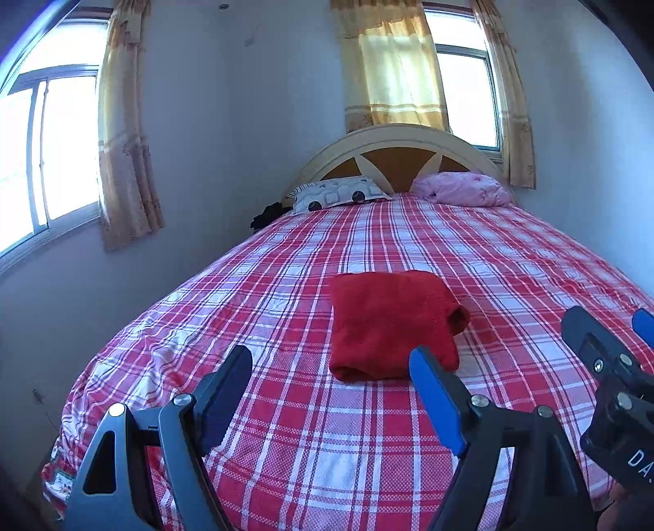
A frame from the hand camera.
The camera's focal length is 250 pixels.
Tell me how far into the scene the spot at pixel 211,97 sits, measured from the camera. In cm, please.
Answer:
around 140.2 centimeters
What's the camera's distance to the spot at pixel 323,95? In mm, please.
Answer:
around 1514 millimeters
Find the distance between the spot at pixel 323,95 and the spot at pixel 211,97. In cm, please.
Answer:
around 88.0 centimeters
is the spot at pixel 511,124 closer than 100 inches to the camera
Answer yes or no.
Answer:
yes
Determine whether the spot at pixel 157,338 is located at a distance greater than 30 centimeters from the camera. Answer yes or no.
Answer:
yes
